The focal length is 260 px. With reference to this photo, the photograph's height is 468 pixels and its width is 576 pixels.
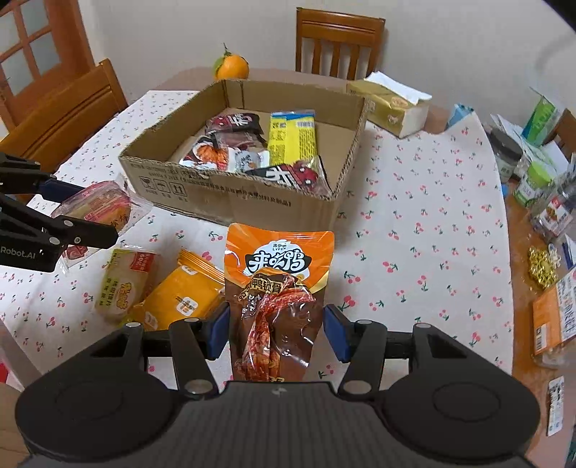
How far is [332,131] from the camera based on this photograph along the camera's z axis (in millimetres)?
391

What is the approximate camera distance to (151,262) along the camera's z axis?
0.25 metres

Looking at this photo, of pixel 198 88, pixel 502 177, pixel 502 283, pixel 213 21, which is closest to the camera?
pixel 502 283

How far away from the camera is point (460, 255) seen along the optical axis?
272 mm

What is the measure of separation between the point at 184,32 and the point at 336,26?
2.833ft

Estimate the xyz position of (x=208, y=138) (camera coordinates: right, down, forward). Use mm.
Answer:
(-101, -158, 357)

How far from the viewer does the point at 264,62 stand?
1.16 meters

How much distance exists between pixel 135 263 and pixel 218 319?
188 millimetres

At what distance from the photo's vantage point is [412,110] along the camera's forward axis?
36.6 cm

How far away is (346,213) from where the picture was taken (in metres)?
0.31

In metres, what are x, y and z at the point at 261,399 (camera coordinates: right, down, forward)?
(-0.004, 0.034, 0.052)

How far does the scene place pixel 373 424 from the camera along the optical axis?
4.3 cm

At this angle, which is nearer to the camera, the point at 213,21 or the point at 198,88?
the point at 198,88

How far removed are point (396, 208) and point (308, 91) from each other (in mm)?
229

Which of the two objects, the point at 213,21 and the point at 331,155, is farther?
the point at 213,21

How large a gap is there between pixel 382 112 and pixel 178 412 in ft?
1.58

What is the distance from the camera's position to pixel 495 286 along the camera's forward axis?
246 millimetres

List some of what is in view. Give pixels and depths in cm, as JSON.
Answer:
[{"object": "pale bun packet", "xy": [124, 284], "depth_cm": 23.7}, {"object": "orange duck-snack pouch", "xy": [279, 288], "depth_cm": 14.7}]
